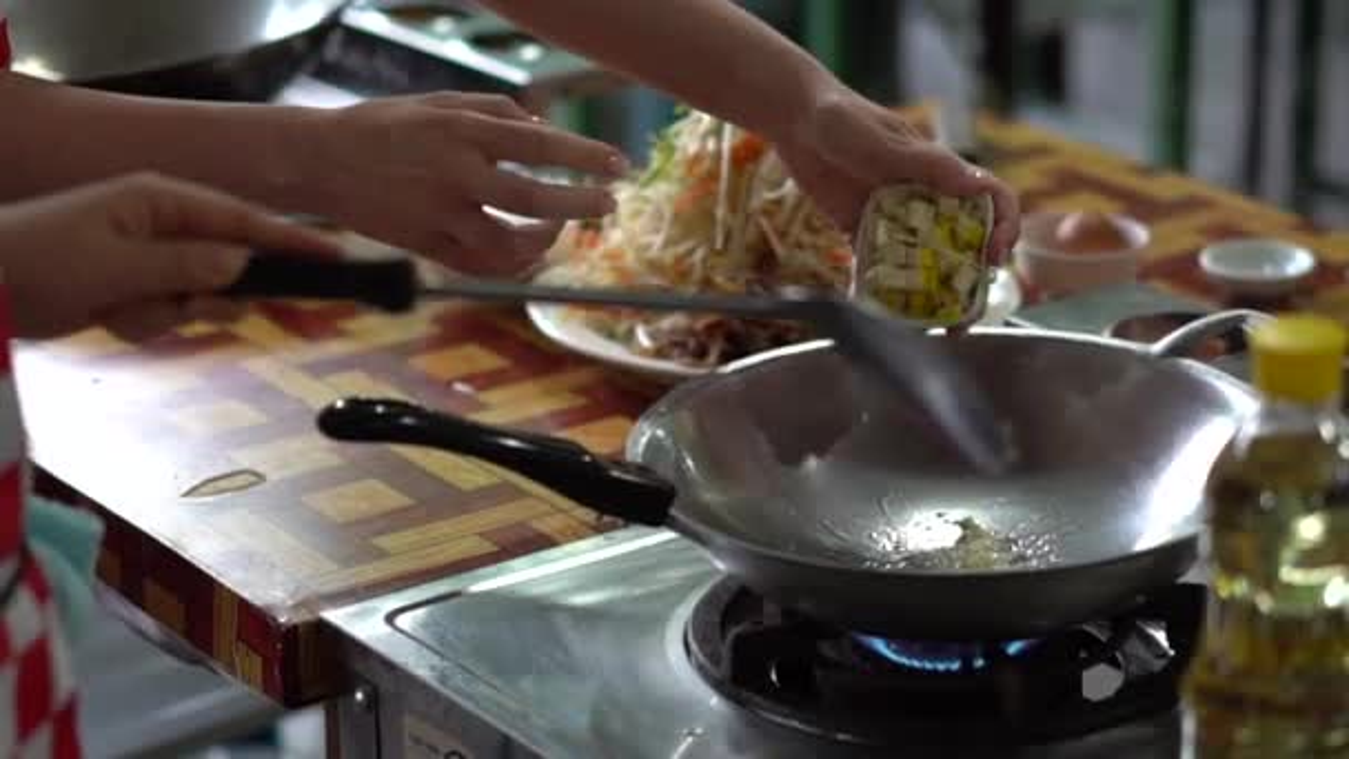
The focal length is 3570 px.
Question: Looking at the raw vegetable pile at pixel (704, 243), how wide is it? No need to be exact.
Answer: I'd estimate 0.2m.

Question: Okay, and how long is the white plate at pixel (651, 367)? No need to be exact.
Answer: It's about 0.3m long.

Question: what is distance of the white bowl at pixel (1077, 265) to the camera
No need to be exact.
Answer: 2.5m from the camera.

Question: Tell me how long the white bowl at pixel (1077, 265) is, end to end. No need to be exact.
Answer: I'd guess 0.1m.

